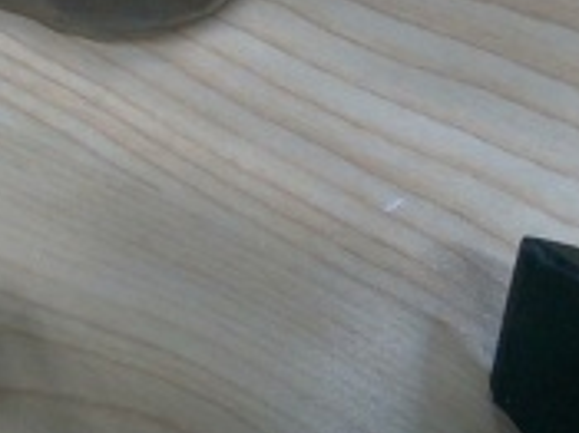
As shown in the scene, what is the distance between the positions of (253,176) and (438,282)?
33 mm

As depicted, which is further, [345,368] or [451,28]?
[451,28]

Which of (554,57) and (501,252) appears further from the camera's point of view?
(554,57)

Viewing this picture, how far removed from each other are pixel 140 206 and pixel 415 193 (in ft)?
0.146

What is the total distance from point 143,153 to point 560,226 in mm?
67

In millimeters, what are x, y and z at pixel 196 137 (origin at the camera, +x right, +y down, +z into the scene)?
(-16, -13, 122)

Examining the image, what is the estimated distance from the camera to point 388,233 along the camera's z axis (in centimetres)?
11.8

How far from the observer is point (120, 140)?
0.119 meters

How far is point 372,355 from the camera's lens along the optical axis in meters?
0.107

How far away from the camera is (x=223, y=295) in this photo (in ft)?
0.354

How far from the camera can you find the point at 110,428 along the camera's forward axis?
0.311ft

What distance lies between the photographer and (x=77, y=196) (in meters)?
0.112

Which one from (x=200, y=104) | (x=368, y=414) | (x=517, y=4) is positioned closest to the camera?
(x=368, y=414)

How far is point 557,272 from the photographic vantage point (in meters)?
0.087

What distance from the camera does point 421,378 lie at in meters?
0.107

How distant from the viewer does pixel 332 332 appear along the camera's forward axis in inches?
4.25

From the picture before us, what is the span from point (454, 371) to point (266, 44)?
0.066 m

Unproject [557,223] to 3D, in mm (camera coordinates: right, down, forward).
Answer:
(41, 1, 124)

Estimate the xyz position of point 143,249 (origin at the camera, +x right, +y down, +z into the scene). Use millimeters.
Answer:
(-23, 5, 109)

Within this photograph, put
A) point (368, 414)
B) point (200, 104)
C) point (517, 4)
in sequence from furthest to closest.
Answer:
1. point (517, 4)
2. point (200, 104)
3. point (368, 414)

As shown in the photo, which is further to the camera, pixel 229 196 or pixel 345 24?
pixel 345 24

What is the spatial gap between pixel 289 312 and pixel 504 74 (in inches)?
2.46
